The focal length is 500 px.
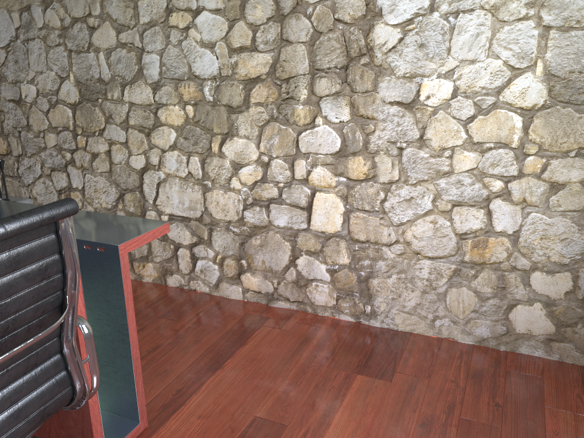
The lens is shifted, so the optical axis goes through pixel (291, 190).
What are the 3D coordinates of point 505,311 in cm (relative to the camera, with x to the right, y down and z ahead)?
(96, 54, 226)

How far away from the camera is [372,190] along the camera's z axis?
2.38 metres

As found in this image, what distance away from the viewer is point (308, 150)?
2.48 meters

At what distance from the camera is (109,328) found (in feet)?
5.84

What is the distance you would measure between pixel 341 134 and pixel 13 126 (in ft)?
7.47

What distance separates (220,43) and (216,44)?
3cm

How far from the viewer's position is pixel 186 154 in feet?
9.13

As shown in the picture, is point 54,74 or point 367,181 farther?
point 54,74

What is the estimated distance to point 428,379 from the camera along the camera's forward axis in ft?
6.92

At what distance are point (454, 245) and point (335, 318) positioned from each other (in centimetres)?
75

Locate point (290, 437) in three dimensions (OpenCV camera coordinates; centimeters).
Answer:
(-1, 88, 181)

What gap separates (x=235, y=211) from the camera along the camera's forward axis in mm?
2750

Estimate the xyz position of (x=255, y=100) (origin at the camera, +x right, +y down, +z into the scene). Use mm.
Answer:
(-184, -453, 2525)

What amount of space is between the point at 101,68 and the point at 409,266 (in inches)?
79.9

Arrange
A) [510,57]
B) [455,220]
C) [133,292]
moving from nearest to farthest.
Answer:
[510,57] < [455,220] < [133,292]

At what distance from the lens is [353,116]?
234 cm

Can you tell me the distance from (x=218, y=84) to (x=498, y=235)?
1.53 meters

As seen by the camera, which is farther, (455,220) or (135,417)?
(455,220)

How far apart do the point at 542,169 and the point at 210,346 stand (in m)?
1.67

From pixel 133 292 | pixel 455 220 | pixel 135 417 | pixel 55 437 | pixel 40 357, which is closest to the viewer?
pixel 40 357

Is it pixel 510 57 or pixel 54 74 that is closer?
pixel 510 57

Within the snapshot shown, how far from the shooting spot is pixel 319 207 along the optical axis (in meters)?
2.52

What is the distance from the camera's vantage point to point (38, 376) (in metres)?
1.23
